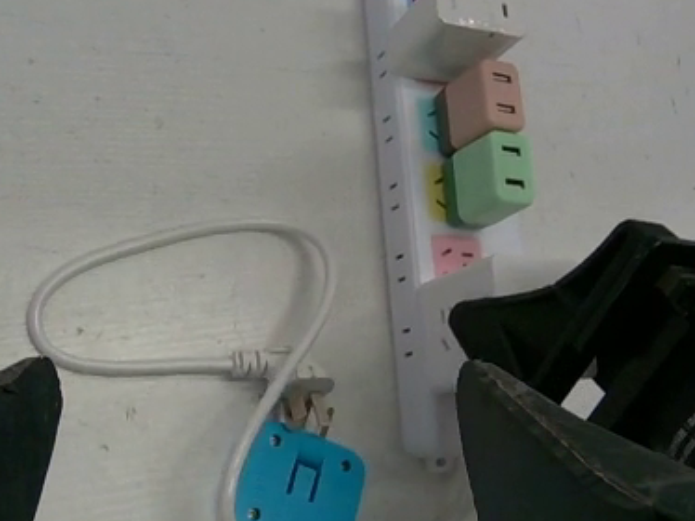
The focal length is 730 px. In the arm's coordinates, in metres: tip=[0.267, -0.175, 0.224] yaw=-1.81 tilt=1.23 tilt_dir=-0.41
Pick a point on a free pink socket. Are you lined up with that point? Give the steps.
Free pink socket: pixel (454, 252)
Spot straight below the gripper: (71, 458)
Error right in the picture ~ 0.189 m
Error up in the picture ~ 0.117 m
Picture right, in the arm's axes = (cos(yaw), sin(yaw)) = (cos(-1.81), sin(-1.81)) = (-0.237, -0.972)
Picture up, in the arm's axes = (-sin(yaw), cos(yaw)) = (0.972, -0.237)
Move = error right * picture right + error up * picture up = 0.189 * (-0.237, -0.972) + 0.117 * (0.972, -0.237) = (0.069, -0.211) m
New position = tip + move = (0.267, -0.175) + (0.069, -0.211) = (0.336, -0.386) m
Length of the move = sqrt(0.069**2 + (-0.211)**2) = 0.222 m
Lined up (within 0.02 m)? 0.222 >= 0.02, so no
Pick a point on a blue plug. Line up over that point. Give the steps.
Blue plug: pixel (298, 503)
Spot straight below the gripper: (71, 458)
Error right in the picture ~ 0.105 m
Error up in the picture ~ -0.018 m
Picture right, in the arm's axes = (cos(yaw), sin(yaw)) = (cos(-1.81), sin(-1.81)) = (-0.237, -0.972)
Picture up, in the arm's axes = (-sin(yaw), cos(yaw)) = (0.972, -0.237)
Move = error right * picture right + error up * picture up = 0.105 * (-0.237, -0.972) + (-0.018) * (0.972, -0.237) = (-0.042, -0.098) m
New position = tip + move = (0.267, -0.175) + (-0.042, -0.098) = (0.225, -0.273) m
Length of the move = sqrt((-0.042)**2 + (-0.098)**2) = 0.107 m
Lined up before moving (within 0.02 m)? 0.107 >= 0.02, so no
